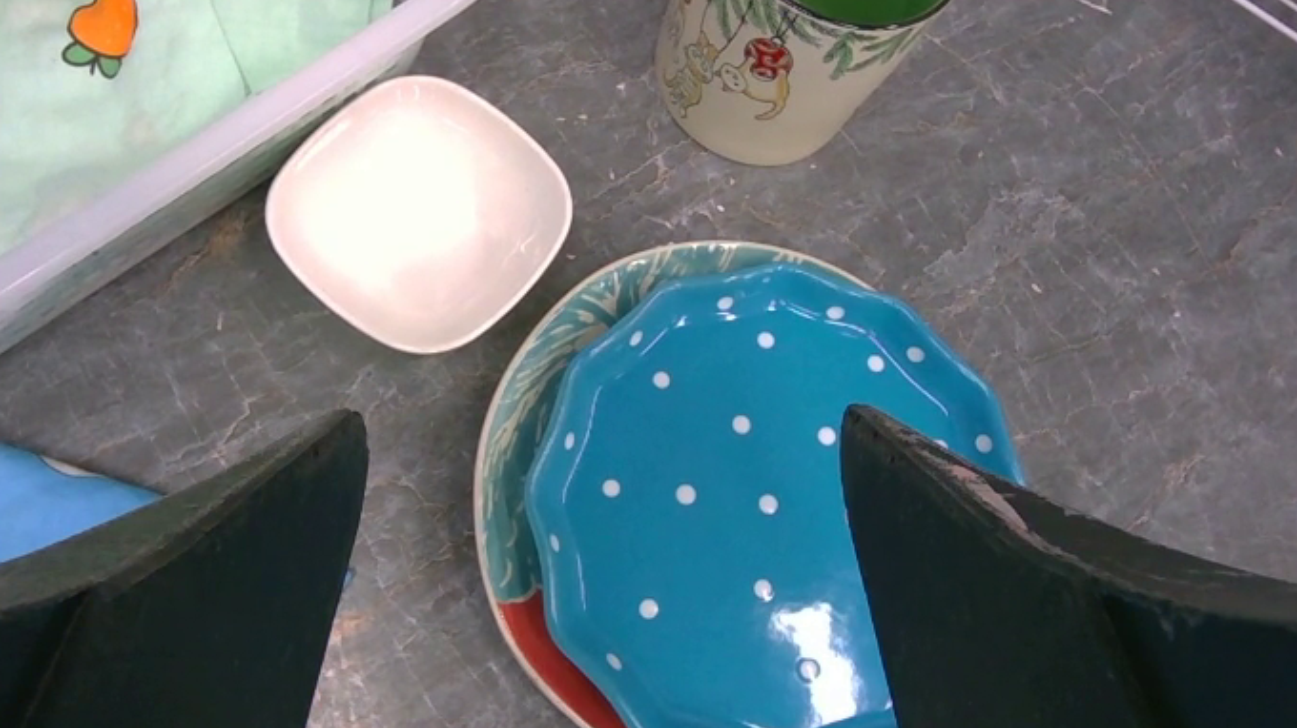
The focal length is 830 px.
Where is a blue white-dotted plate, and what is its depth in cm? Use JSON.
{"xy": [706, 597], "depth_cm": 31.1}
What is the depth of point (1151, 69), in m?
0.461
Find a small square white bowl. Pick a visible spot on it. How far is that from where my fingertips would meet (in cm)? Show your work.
Where the fingertips would meet: pixel (599, 427), depth ≈ 14.9 cm
Small square white bowl: pixel (420, 206), depth ≈ 34.3 cm
Ahead = object depth - fingertip depth = 34.3 - 14.9 = 19.4 cm
Right of the fingertips ≈ -7.7 cm
Down from the fingertips ≈ -6.8 cm
Straight-line distance = √(ahead² + right² + down²) = √(19.4² + (-7.7)² + (-6.8)²) = 22.0 cm
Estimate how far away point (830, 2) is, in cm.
38.7
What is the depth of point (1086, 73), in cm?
45.2
